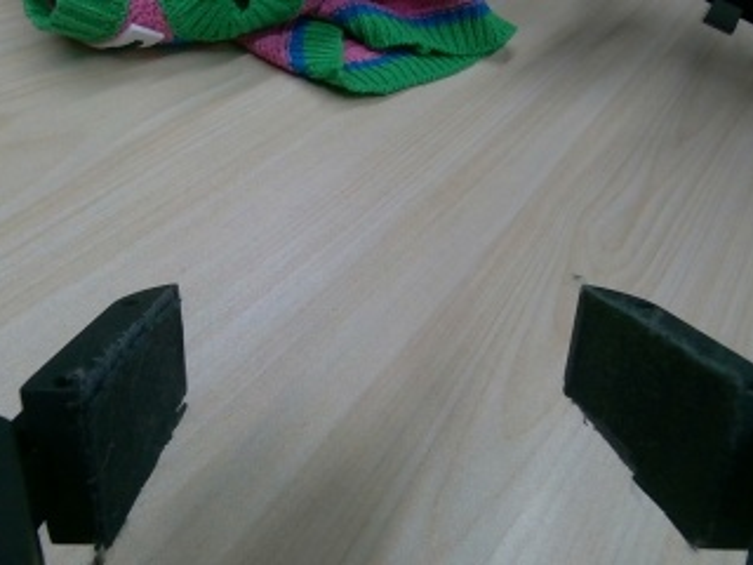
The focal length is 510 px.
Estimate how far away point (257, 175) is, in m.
0.182
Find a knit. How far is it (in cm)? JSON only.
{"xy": [363, 45], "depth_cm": 23.5}
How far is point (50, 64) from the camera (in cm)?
19.3
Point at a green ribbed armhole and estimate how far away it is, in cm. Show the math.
Location: (97, 22)
Edge pixels: (31, 21), (123, 21)
Size in pixels = 123 − 31 = 92 px
Physical size ≈ 3.2 cm
Distance = focal length × physical size / size in pixels = 510 × 3.2 / 92 = 17.7 cm
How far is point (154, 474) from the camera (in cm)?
12.1
